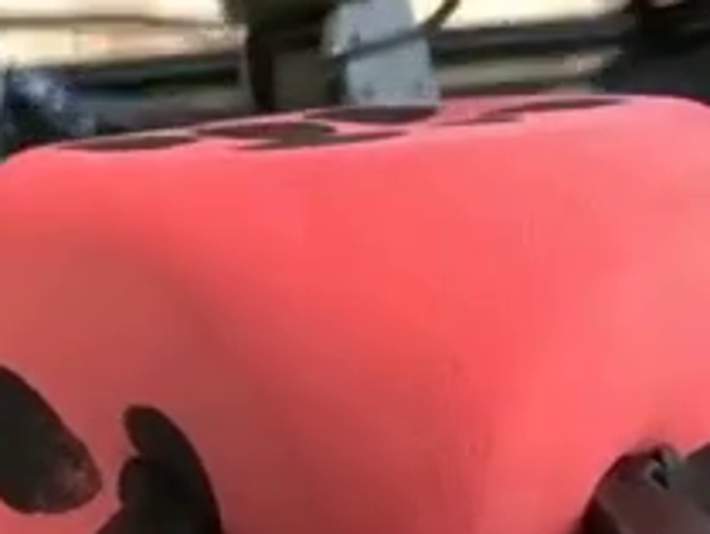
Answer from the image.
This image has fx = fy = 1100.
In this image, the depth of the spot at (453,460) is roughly 3.2 in.
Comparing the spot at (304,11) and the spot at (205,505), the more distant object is the spot at (304,11).
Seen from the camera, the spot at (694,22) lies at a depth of 8.6 in.
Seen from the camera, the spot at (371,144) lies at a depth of 3.7 in.
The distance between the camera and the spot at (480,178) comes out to 3.6 in.
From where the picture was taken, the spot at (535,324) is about 3.4 in away.
